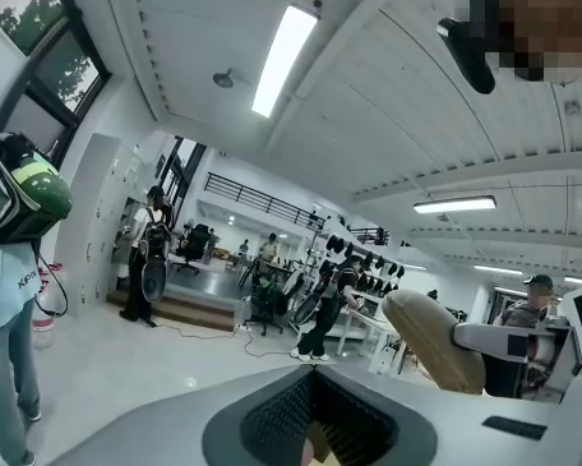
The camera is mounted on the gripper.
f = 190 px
Input: Tell me the distance between the spot at (484, 155) and the spot at (178, 367).
Options: 2.0m | 3.7m | 1.0m
Output: 3.7m
Input: What's the depth to the spot at (312, 115)?
Options: 0.2m | 1.1m | 2.2m | 0.5m
Output: 2.2m
Input: Distance from camera: which is greater, the spot at (271, 298) or the spot at (278, 346)?
Options: the spot at (278, 346) | the spot at (271, 298)
Output: the spot at (271, 298)
